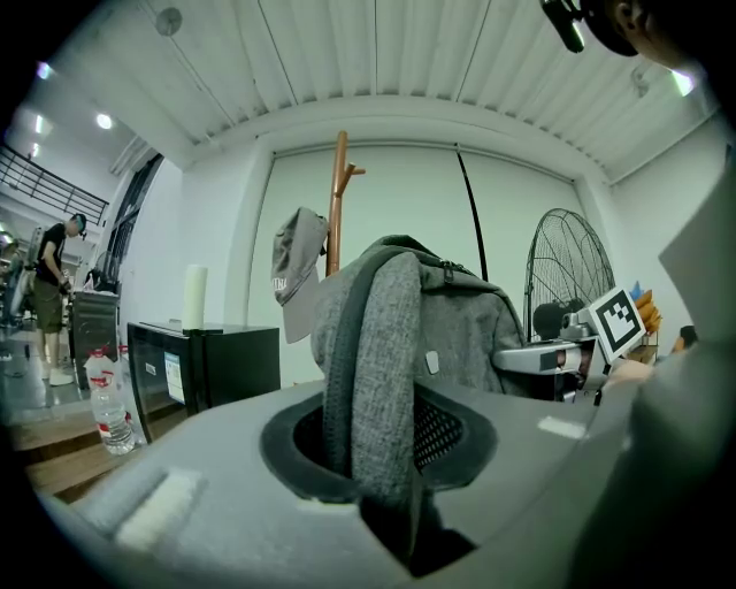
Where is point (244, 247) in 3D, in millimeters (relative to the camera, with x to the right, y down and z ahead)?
(-944, -329, 1129)

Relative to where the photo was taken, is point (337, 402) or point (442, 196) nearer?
point (337, 402)

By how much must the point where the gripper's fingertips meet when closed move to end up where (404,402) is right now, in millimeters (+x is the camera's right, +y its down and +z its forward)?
(8, -3, -40)

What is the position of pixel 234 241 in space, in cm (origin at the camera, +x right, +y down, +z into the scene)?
(-96.7, -36.1, 103.4)

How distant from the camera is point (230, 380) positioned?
339 millimetres

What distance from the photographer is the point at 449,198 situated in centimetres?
118.2

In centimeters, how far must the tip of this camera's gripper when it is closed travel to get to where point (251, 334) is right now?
49.2

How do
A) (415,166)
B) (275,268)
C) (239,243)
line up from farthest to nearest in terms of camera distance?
(415,166) > (239,243) > (275,268)

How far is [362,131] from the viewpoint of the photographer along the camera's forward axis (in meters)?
1.189

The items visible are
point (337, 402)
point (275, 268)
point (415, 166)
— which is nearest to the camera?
point (337, 402)

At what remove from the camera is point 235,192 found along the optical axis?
107.1cm

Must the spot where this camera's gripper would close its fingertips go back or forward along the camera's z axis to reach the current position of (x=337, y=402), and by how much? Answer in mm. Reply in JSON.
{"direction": "back", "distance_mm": 38}

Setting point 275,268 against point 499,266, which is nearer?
point 275,268

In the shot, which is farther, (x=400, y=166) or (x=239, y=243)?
(x=400, y=166)

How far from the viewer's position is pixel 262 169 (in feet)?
3.992

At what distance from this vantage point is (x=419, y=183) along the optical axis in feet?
3.970

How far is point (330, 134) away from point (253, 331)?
1.685 m

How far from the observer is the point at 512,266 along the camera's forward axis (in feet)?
3.555

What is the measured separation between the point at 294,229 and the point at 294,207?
3.710 feet

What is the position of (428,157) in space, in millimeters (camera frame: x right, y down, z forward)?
(519, -1174, 1246)

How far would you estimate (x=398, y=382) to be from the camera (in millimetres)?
71

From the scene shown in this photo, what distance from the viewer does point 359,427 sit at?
70 millimetres

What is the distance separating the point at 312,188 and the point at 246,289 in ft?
3.132

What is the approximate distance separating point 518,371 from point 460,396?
155 mm

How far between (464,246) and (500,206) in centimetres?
57.3

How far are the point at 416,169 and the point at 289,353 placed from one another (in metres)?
1.727

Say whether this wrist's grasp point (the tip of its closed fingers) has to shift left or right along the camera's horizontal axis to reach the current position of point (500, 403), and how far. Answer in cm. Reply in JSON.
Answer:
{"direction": "right", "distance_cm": 5.8}
